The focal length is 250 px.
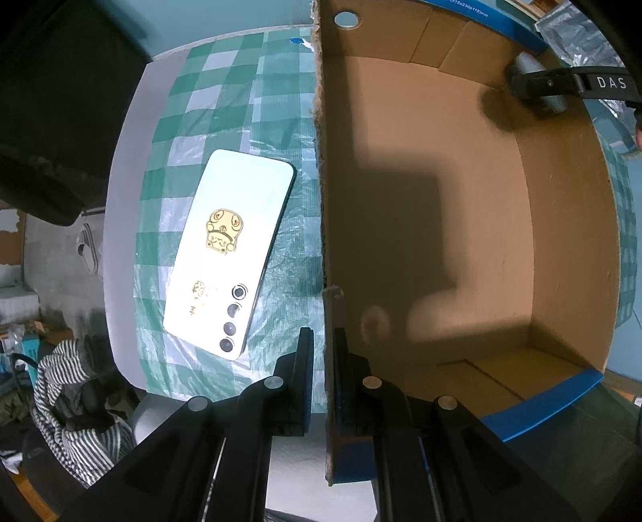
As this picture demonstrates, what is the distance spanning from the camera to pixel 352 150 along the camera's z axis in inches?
7.01

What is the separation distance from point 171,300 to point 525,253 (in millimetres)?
334

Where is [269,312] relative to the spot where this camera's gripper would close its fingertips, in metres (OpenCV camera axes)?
(-0.038, -0.003, 0.053)

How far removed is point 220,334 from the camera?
0.181 m

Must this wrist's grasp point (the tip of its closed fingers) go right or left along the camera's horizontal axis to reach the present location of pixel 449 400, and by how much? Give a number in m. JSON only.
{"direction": "right", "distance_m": 0.044}

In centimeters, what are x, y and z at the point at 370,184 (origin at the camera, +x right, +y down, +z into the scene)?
(4.0, -6.6, 17.9)

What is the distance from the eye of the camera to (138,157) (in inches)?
6.98

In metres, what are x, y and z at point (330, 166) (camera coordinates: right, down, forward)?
(0.009, -0.081, 0.178)

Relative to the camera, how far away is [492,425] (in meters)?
0.088

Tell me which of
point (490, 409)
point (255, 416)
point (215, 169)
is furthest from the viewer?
point (215, 169)

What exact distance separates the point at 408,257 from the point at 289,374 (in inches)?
5.27

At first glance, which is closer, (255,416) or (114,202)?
(255,416)

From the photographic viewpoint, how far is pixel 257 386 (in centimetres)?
7.5

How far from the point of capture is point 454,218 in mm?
181

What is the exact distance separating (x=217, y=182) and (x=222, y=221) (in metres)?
0.034

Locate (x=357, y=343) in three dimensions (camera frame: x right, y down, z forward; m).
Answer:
(0.029, 0.056, 0.183)

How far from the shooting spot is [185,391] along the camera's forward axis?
7.28 inches

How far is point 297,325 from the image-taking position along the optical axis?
18.4 cm

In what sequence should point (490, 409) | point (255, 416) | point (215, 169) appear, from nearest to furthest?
point (255, 416) → point (490, 409) → point (215, 169)

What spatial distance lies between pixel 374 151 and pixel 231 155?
0.116 meters

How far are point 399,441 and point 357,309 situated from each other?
13.2 cm

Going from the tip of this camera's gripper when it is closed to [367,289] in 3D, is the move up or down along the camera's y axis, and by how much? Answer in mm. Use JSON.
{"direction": "up", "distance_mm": 21}

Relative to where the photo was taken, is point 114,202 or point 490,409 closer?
point 490,409

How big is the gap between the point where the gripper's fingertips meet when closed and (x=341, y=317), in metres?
0.054

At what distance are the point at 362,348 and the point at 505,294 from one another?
0.148m

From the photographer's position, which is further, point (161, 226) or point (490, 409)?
point (161, 226)

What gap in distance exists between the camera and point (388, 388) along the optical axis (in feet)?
0.244
